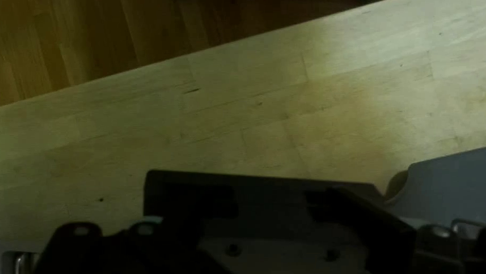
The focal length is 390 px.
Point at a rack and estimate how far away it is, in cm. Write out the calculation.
Pixel: (474, 182)
Endpoints: (453, 154), (468, 219)
Span in the image = √((468 − 453)² + (219 − 154)²) = 67 px
Physical span ≈ 4.7 cm
Distance from the camera = focal length × physical span ÷ span in the image = 390 × 4.7 ÷ 67 = 27.4 cm
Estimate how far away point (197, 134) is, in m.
0.311
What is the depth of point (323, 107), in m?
0.302
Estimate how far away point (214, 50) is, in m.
0.303
